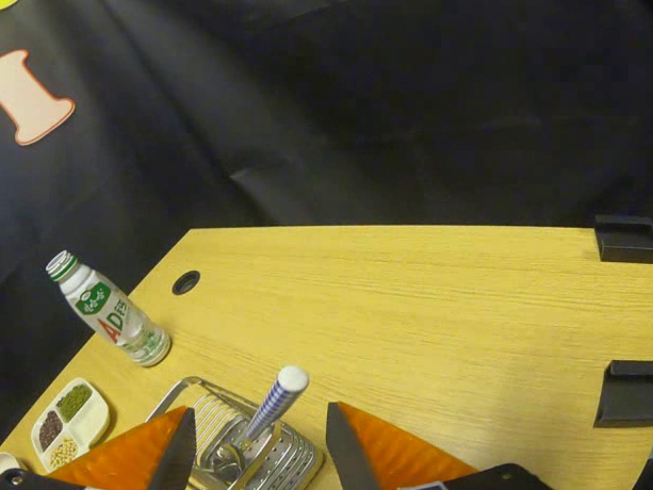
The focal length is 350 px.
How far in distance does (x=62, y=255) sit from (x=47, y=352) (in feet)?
1.349

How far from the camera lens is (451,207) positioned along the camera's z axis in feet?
2.405

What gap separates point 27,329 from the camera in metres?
0.475

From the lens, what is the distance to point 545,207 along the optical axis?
1.957 feet

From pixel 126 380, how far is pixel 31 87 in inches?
29.89

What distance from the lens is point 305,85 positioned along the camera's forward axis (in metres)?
0.652

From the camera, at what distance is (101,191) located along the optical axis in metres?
0.651

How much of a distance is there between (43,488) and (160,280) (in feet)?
1.916

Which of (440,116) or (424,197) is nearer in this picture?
(440,116)

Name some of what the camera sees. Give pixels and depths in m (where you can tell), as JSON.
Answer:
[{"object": "wooden table", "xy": [445, 325], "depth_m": 0.275}, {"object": "small white bottle", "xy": [111, 308], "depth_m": 0.317}, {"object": "silver wire basket", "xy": [244, 458]}, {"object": "spoon", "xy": [274, 399]}, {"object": "divided white dish", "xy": [68, 422], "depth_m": 0.296}]

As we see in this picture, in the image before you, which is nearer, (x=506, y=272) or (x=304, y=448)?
(x=304, y=448)

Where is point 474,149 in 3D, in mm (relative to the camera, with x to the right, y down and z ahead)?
(293, -213, 613)

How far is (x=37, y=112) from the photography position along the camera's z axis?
51.9cm

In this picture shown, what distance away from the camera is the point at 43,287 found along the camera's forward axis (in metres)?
0.521

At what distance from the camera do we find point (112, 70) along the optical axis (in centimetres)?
65.5

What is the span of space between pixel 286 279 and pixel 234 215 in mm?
558

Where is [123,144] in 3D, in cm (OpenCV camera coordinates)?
(-46.6, -28.9, 69.6)

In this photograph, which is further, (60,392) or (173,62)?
(173,62)
